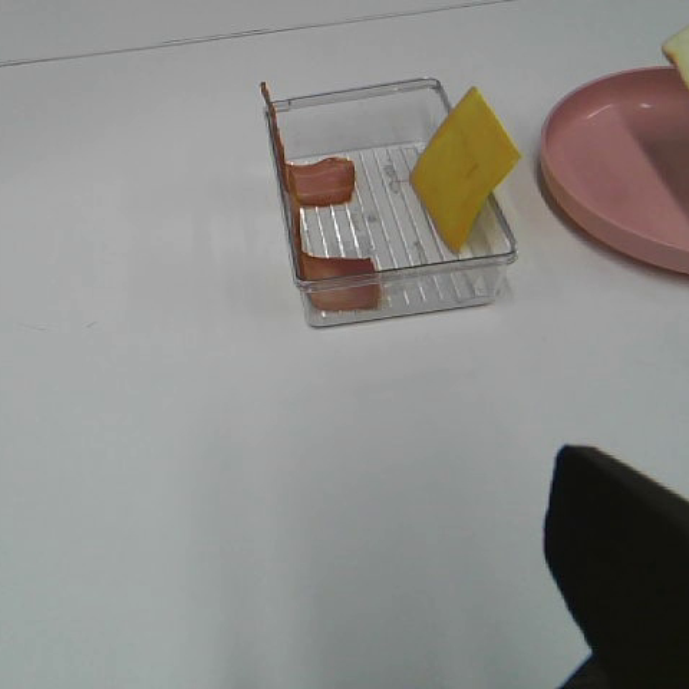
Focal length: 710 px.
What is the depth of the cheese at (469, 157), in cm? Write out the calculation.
Physical size ~ 7.9 cm
Edge pixels: (431, 216), (496, 116)
Size in the image = sqrt((496 - 431)**2 + (216 - 116)**2) = 119 px
Distance = focal length * physical size / size in the image = 710 * 7.9 / 119 = 47.1 cm
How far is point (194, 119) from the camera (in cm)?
61.4
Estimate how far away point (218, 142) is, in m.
0.59
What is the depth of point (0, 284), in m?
0.51
